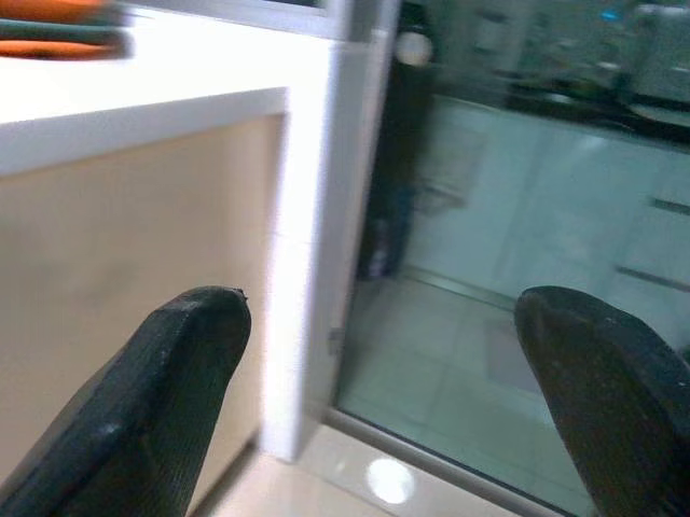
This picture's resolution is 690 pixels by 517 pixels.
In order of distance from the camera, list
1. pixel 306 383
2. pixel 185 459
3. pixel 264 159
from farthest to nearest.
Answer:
pixel 306 383, pixel 264 159, pixel 185 459

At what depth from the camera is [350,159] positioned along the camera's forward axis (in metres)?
0.685

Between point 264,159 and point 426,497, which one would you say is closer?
point 264,159

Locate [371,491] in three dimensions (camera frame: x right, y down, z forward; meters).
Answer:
(0.039, 0.454, 0.875)

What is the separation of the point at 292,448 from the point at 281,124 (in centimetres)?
62.3

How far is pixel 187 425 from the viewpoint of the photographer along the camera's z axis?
71 mm

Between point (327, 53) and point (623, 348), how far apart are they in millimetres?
547

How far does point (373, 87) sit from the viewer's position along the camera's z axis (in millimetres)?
677

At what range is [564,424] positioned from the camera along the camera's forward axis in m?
0.083

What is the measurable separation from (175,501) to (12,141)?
29.5 centimetres

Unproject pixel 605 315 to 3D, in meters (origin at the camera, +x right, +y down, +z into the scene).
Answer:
(0.045, 0.009, 0.078)

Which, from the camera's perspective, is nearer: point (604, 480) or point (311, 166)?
point (604, 480)

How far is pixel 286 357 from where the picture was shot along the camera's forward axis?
0.759 metres

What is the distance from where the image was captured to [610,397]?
0.230ft

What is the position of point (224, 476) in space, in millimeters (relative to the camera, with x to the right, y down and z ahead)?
(-231, 387, 798)

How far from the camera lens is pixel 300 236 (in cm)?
65.4

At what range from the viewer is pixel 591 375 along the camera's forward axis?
75 mm

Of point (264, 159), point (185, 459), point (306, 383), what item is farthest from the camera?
point (306, 383)

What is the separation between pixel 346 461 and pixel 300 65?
0.766m

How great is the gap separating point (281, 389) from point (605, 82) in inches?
37.55

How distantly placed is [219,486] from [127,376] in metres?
0.860

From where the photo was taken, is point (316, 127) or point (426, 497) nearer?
point (316, 127)

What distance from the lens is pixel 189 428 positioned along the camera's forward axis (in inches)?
2.82
